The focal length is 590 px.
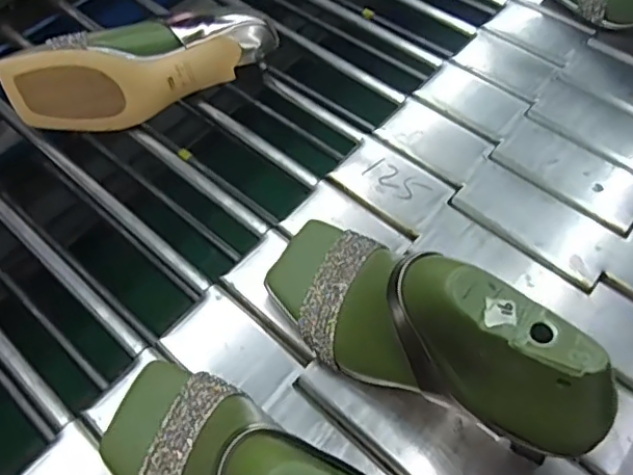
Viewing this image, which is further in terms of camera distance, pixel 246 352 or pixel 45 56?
pixel 45 56

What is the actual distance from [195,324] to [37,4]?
1.468 feet

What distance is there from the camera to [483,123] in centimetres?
53.3

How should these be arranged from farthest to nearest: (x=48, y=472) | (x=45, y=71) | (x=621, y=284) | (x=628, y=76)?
(x=628, y=76)
(x=45, y=71)
(x=621, y=284)
(x=48, y=472)

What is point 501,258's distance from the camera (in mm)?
463

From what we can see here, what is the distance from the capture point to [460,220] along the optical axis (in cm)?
47.8

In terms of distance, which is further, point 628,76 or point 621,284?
point 628,76

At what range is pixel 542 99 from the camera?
0.54 metres

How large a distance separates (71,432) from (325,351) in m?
0.18

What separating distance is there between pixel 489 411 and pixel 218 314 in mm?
207

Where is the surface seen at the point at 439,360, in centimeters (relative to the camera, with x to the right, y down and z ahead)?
(6.9, 6.7, 33.6)

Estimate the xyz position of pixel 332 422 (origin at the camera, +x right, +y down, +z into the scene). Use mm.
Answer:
(11, 121, 409)

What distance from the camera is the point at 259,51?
0.52 m

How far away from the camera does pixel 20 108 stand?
51.1cm

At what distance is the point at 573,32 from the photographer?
1.945 ft

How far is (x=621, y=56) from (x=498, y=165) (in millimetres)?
206

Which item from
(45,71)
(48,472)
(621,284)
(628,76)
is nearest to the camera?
(48,472)

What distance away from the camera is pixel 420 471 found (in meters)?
0.39

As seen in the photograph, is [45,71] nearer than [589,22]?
Yes

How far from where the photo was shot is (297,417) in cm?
41.0

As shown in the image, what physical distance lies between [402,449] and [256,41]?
0.36 metres

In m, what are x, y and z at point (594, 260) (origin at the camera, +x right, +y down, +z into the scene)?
(0.215, 0.017, 0.454)

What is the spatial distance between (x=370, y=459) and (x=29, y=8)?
59.0cm
